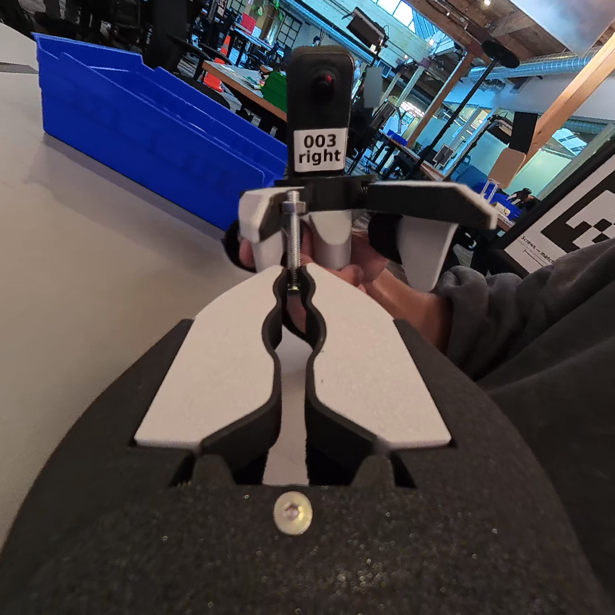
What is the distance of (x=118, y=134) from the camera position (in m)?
0.36

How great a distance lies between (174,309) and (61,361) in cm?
9.7

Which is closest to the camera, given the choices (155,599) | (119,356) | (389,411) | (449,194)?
(155,599)

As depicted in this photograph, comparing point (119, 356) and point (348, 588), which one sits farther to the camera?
point (119, 356)

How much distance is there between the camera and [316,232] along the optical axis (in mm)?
207

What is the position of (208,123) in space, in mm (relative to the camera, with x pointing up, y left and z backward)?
(318, 169, -522)

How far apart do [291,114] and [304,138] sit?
18 millimetres

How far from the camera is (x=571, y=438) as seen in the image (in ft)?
0.81

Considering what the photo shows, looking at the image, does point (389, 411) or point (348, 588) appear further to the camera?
point (389, 411)

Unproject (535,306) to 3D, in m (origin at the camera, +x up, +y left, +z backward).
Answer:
(0.005, -0.237, -0.341)

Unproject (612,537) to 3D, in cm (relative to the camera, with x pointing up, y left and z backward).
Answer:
(-13.8, -18.5, -20.9)

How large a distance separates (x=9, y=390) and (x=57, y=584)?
19.7 centimetres

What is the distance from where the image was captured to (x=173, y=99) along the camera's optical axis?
0.51 metres

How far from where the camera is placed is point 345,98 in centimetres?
21.0

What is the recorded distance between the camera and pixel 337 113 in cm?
21.6

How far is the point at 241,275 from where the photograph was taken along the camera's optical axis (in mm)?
383

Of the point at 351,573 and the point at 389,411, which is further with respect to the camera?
the point at 389,411

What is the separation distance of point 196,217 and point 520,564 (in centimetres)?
44.7

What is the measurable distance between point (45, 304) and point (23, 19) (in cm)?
358.7

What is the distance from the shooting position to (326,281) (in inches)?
4.40

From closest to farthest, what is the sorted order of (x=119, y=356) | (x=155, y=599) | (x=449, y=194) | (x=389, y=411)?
1. (x=155, y=599)
2. (x=389, y=411)
3. (x=449, y=194)
4. (x=119, y=356)

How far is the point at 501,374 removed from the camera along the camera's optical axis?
32.4 cm
